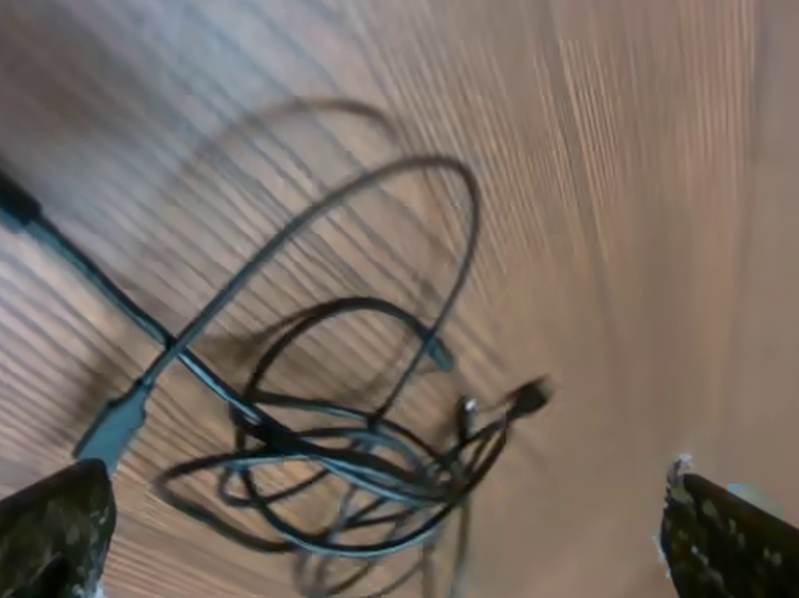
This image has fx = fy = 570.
The estimated depth of the small plug at 108,437 from the camera is 21.7 centimeters.
I need to move sideways to line up with the small plug at 108,437, and the move is 11.1 centimeters left.
